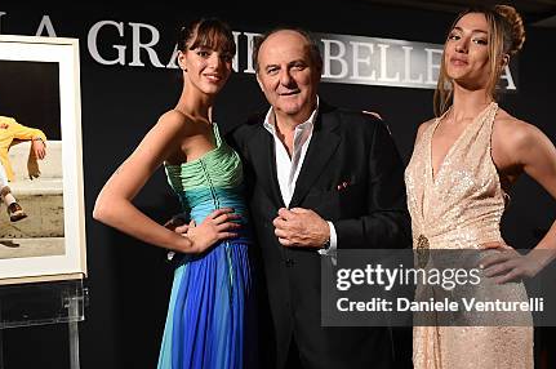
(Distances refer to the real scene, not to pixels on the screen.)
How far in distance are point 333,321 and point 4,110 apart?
144cm

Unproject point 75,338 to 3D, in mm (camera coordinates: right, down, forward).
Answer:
(-740, 563, 2507)

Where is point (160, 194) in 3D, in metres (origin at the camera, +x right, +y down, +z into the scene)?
(-0.54, 0.04, 3.16)

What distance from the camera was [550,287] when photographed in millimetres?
3538

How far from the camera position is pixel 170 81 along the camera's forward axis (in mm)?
3180

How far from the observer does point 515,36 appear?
2527 mm

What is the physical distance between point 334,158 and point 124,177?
79 centimetres

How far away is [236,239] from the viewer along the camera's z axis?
8.60ft

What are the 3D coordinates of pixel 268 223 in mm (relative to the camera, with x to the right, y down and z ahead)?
(-35, 151, 2664)

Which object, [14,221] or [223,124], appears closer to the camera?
[14,221]

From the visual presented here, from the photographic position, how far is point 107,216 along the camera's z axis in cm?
249

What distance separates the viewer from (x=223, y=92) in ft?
10.8

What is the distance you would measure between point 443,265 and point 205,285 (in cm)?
86

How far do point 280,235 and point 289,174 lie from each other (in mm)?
237

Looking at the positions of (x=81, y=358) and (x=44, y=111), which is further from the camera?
(x=81, y=358)

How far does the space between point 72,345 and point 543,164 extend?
1804 mm

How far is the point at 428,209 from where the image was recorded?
2475 millimetres

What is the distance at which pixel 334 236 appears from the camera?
8.60ft

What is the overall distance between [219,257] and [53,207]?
2.08 feet

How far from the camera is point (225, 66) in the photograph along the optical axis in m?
2.67
